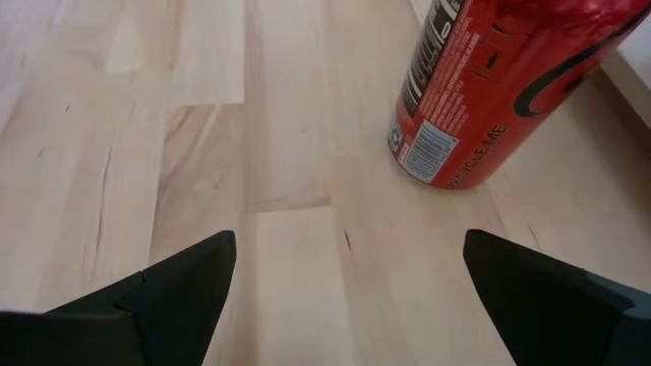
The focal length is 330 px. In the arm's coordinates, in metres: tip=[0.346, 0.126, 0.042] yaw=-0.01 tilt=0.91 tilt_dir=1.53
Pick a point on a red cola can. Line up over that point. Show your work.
Red cola can: at (507, 54)
Where the gripper would land: (341, 285)
Error right in the picture ≈ 0.051 m
Error up in the picture ≈ 0.057 m
Picture right, in the arm's axes = (cos(yaw), sin(yaw)) = (cos(-0.01), sin(-0.01)) = (1.000, -0.010)
Picture up, in the arm's axes = (-sin(yaw), cos(yaw)) = (0.010, 1.000)
Move = error right · picture right + error up · picture up = 0.051 · (1.000, -0.010) + 0.057 · (0.010, 1.000) = (0.052, 0.056) m
Goal = tip + move = (0.346, 0.126) + (0.052, 0.056) = (0.398, 0.182) m
Length of the move = √(0.052² + 0.056²) = 0.076 m
Lined up to begin with (within 0.02 m)? 0.076 ≥ 0.02, so no
